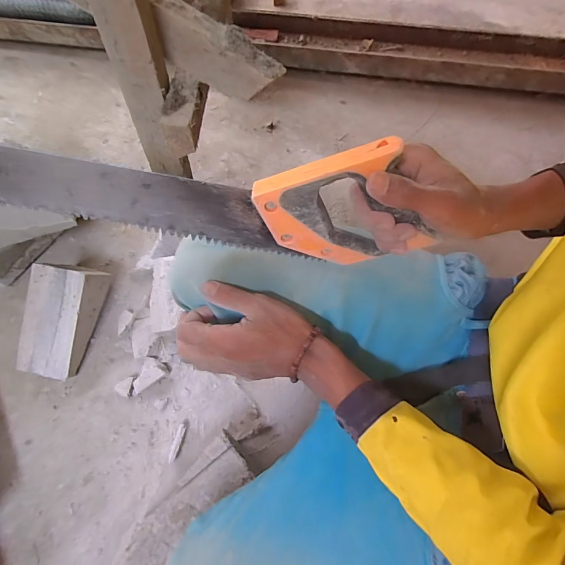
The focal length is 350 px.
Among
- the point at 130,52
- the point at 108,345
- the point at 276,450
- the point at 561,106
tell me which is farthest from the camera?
the point at 561,106

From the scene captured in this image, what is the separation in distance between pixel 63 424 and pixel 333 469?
520 mm

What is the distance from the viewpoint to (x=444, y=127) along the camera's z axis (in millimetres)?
846

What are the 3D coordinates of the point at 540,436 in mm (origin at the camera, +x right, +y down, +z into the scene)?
(213, 127, 292)

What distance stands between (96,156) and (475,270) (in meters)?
0.846

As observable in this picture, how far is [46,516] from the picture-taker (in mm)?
588

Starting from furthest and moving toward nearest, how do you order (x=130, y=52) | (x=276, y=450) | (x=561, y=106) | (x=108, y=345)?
(x=561, y=106) > (x=108, y=345) > (x=276, y=450) > (x=130, y=52)

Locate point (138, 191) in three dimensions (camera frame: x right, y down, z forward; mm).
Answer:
(-122, -77, 300)

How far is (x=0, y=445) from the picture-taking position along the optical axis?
62.5 centimetres

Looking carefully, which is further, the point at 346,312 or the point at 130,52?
the point at 130,52

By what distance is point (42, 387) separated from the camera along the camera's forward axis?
65.9 centimetres

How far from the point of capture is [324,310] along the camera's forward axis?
366 millimetres

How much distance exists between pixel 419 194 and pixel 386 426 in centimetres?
18.3

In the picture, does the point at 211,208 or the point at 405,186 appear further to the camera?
the point at 211,208

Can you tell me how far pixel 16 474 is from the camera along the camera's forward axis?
1.997ft

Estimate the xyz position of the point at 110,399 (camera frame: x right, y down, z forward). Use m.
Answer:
(-0.316, 0.215, 0.648)

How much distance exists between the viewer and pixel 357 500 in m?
0.361

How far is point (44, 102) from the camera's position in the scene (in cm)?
92.2

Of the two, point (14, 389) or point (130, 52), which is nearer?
point (130, 52)

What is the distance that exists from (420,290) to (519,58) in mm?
865

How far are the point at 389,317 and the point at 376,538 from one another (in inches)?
8.46

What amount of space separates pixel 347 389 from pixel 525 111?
37.55 inches

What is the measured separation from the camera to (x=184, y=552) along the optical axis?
399mm
